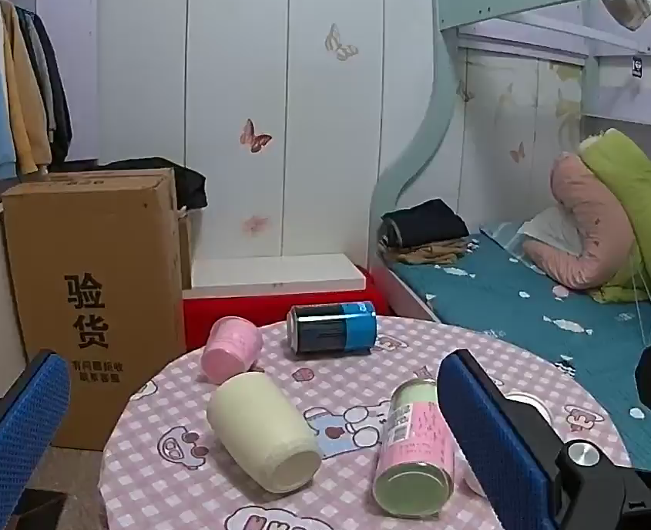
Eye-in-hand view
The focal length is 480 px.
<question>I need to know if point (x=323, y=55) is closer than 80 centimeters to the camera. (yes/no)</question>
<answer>No.</answer>
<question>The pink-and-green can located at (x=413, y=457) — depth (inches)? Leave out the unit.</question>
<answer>13.9</answer>
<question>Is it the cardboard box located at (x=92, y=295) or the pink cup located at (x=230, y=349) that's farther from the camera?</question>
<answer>cardboard box</answer>
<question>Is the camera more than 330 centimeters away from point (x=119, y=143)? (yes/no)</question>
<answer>No.</answer>
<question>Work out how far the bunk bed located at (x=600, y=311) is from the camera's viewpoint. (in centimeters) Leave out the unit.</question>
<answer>139.5</answer>
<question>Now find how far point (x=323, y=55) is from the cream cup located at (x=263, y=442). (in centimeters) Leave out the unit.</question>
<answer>166.8</answer>
